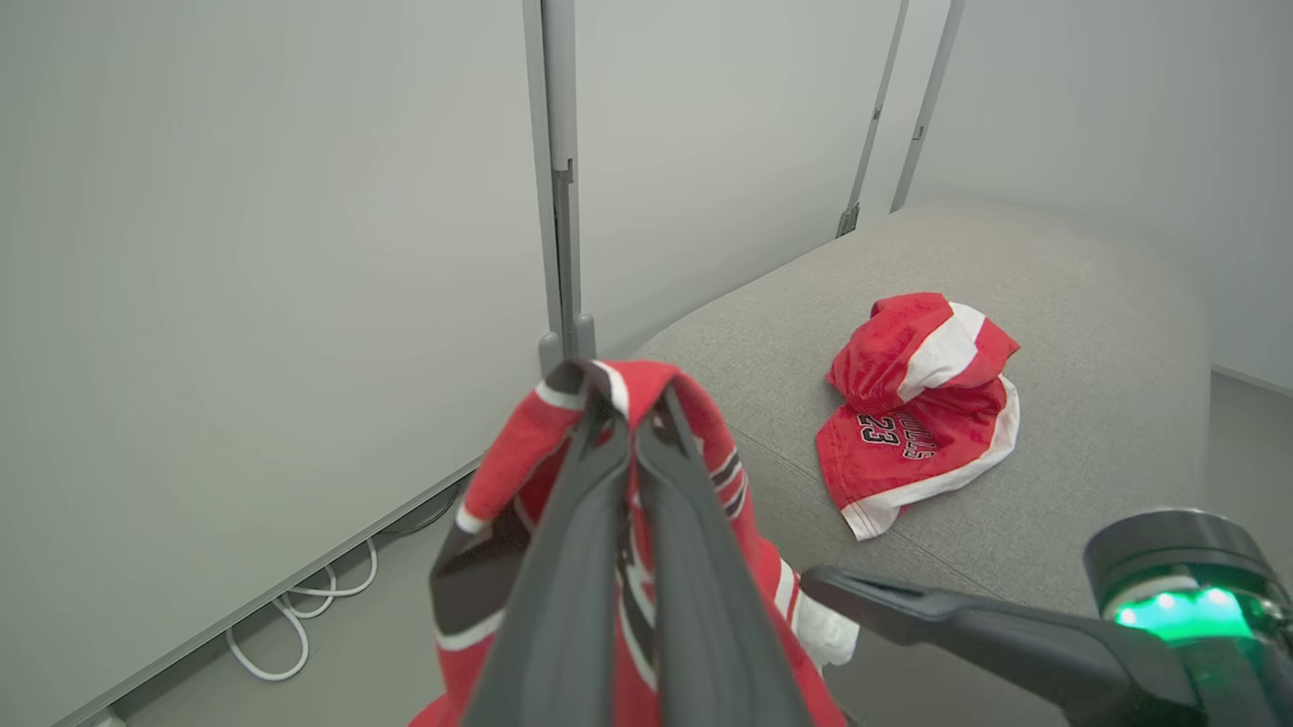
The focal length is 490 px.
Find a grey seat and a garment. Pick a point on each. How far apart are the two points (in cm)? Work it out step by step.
Grey seat: at (1093, 304), depth ≈ 63.1 cm
Garment: at (922, 427), depth ≈ 42.8 cm
Offset in the image plane ≈ 37.5 cm
Depth offset = 63.1 − 42.8 = 20.3 cm
Total distance = √(offset in the image plane² + depth offset²) = √(37.5² + 20.3²) = 42.6 cm
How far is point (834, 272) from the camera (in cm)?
72.4
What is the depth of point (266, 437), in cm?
52.5
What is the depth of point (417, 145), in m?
0.527
